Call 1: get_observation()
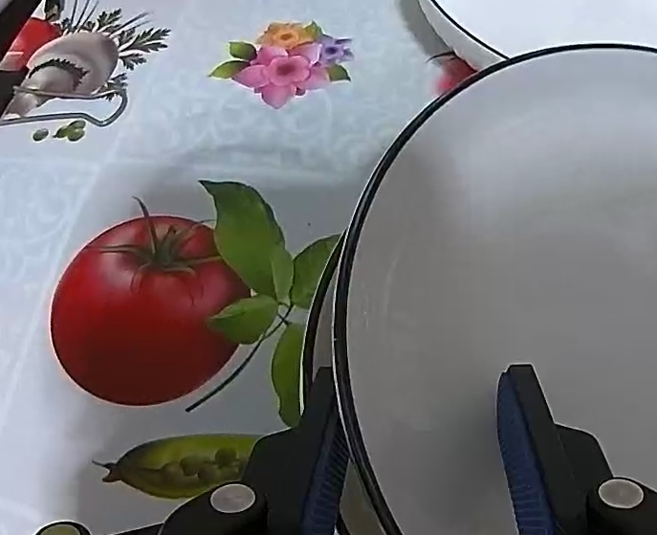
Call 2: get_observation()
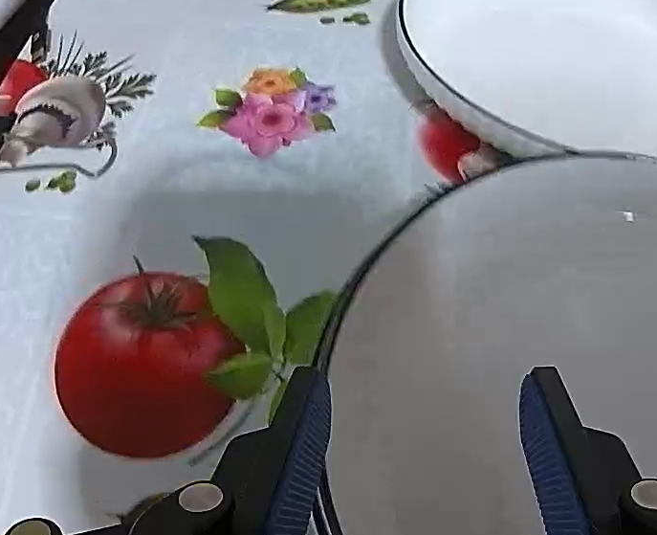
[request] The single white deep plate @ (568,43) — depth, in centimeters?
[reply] Along the camera's viewing axis, the single white deep plate @ (568,43) is 27.6 centimetres out.
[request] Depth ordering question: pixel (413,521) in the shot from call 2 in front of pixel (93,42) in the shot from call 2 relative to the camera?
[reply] Yes.
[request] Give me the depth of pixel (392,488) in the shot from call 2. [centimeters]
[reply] Pixel (392,488) in the shot from call 2 is at a depth of 14.1 centimetres.
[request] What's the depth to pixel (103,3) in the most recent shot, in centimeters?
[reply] The z-distance from the camera to pixel (103,3) in the most recent shot is 30.1 centimetres.
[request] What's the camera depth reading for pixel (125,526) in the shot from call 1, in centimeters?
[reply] The depth of pixel (125,526) in the shot from call 1 is 14.5 centimetres.
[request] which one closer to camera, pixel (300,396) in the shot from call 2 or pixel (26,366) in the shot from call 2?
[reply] Of pixel (300,396) in the shot from call 2 and pixel (26,366) in the shot from call 2, the camera is closer to pixel (300,396) in the shot from call 2.
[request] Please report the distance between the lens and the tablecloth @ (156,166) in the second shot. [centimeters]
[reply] Relative to the camera, the tablecloth @ (156,166) in the second shot sits at a depth of 23.4 centimetres.
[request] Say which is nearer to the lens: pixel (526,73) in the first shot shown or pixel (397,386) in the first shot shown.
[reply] Out of pixel (526,73) in the first shot shown and pixel (397,386) in the first shot shown, closest to the camera is pixel (397,386) in the first shot shown.
